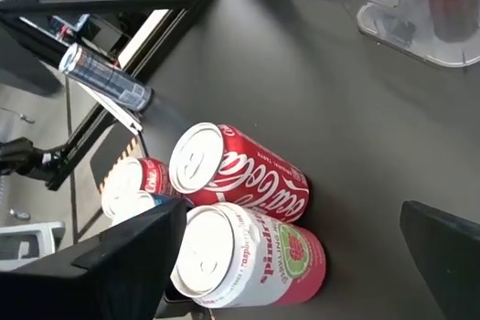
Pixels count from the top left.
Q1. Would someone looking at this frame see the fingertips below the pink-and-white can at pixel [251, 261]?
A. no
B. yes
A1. A. no

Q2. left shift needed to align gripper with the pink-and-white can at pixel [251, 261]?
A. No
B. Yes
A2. B. Yes

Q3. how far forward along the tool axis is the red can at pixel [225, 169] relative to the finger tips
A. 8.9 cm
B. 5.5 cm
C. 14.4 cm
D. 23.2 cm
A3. A. 8.9 cm

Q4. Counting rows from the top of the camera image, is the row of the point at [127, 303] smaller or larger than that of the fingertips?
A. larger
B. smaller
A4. A. larger

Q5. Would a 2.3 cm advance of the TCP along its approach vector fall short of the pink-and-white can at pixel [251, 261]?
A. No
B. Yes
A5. B. Yes

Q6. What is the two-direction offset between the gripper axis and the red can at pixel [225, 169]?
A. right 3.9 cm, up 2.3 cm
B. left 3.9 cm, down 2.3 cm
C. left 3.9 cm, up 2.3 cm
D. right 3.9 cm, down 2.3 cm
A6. B. left 3.9 cm, down 2.3 cm

